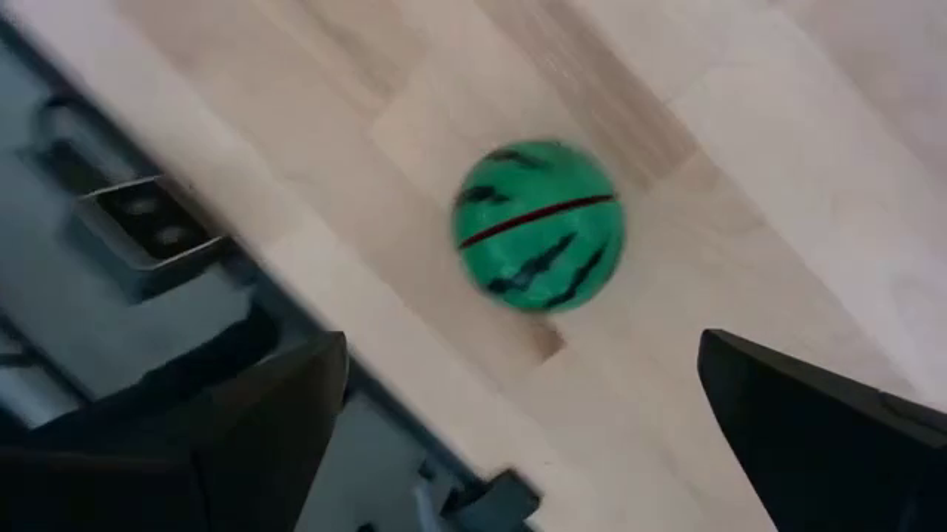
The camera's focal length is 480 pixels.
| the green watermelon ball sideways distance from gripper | Right 0.009 meters. |
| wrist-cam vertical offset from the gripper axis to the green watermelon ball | Up 0.018 meters. |
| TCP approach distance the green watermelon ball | 0.043 meters. |
